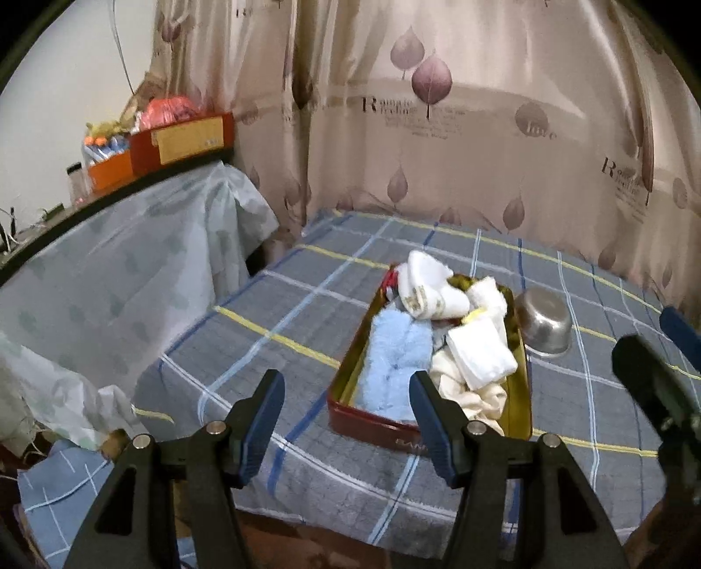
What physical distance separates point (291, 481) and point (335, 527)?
0.188 ft

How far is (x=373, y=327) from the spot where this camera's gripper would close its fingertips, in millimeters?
123

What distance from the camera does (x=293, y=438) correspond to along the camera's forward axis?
0.218 m

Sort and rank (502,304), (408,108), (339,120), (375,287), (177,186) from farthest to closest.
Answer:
(177,186) > (339,120) > (408,108) > (375,287) > (502,304)

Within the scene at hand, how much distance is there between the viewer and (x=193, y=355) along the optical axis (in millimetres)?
293

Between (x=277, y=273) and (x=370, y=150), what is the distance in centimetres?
39.7

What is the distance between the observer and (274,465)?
19.8 centimetres

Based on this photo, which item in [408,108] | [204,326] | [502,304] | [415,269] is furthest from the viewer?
[408,108]

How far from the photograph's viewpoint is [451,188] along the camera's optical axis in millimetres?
559

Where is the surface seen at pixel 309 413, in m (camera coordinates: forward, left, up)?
(0.241, 0.035, -0.109)

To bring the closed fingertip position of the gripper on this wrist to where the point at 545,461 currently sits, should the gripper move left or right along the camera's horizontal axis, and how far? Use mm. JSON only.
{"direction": "right", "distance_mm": 57}

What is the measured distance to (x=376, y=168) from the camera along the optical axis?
2.010 feet

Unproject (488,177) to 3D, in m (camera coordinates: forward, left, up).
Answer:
(0.500, -0.321, 0.280)

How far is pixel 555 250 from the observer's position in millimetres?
501

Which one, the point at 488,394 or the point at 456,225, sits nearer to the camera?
the point at 488,394

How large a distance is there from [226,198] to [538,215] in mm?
868

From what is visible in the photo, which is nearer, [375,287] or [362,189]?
[375,287]

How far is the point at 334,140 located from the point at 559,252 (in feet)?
1.990

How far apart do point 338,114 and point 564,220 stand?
591 mm

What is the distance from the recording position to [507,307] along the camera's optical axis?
0.312 metres

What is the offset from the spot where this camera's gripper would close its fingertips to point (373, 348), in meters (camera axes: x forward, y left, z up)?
(0.109, -0.024, -0.008)

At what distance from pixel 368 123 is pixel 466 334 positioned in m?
0.560

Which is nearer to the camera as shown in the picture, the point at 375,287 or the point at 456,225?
the point at 375,287

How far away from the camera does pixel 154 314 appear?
24.57 inches

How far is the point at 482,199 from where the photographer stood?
0.539 m

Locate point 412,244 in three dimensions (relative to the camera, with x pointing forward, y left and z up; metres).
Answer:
(0.526, -0.132, 0.113)

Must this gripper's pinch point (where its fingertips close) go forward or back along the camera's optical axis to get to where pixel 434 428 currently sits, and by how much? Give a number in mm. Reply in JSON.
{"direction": "back", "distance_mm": 51}
